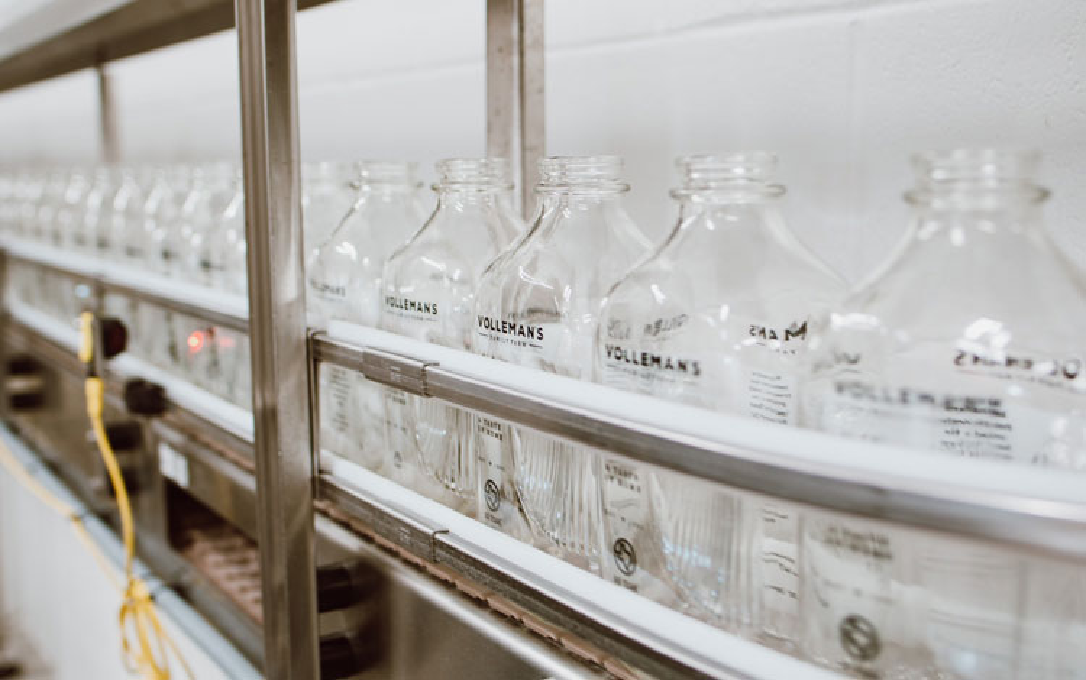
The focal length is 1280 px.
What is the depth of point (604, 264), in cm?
76.3
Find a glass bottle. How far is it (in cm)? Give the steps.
Location: (718, 365)
Endpoints: (701, 612), (727, 156)
Span in the image = √((727 − 701)² + (612 − 156)²) = 457 px
Physical span ≈ 23.6 cm
Distance from the camera = focal length × physical span ÷ span in the image = 1280 × 23.6 ÷ 457 = 66.1 cm
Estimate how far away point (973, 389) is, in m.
0.548
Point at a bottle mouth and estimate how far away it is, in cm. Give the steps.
Location: (975, 172)
Endpoints: (915, 174), (1036, 171)
Span in the image = √((1036 − 915)² + (174 − 171)²) = 121 px
Physical span ≈ 5.2 cm
Distance from the camera = focal length × physical span ÷ span in the image = 1280 × 5.2 ÷ 121 = 55.0 cm
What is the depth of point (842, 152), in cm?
86.9
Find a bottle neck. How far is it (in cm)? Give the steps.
Location: (976, 211)
Endpoints: (914, 213), (1040, 210)
Span in the image = √((1040 − 914)² + (213 − 210)²) = 126 px
Physical span ≈ 5.5 cm
Distance from the camera = focal length × physical span ÷ span in the image = 1280 × 5.5 ÷ 126 = 55.9 cm
